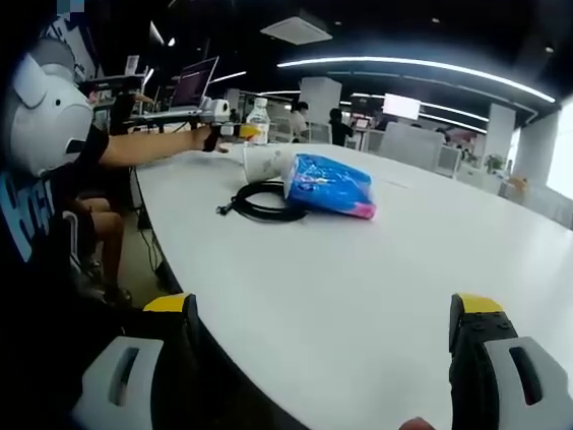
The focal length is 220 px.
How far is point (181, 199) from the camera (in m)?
0.29
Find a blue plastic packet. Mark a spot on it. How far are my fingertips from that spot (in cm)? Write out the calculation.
Where the fingertips would meet: pixel (336, 290), depth: about 12.8 cm
Blue plastic packet: pixel (321, 182), depth: about 31.2 cm
Ahead = object depth - fingertip depth = 31.2 - 12.8 = 18.4 cm
Right of the fingertips: about -0.7 cm
Down from the fingertips: about -8.5 cm
Total distance = sqrt(ahead^2 + right^2 + down^2) = sqrt(18.4^2 + (-0.7)^2 + (-8.5)^2) = 20.3 cm
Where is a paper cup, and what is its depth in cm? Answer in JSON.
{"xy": [264, 162], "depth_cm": 35.8}
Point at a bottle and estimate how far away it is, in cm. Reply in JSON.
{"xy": [257, 119], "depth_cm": 49.2}
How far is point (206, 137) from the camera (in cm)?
50.8
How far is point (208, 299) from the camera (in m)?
0.14
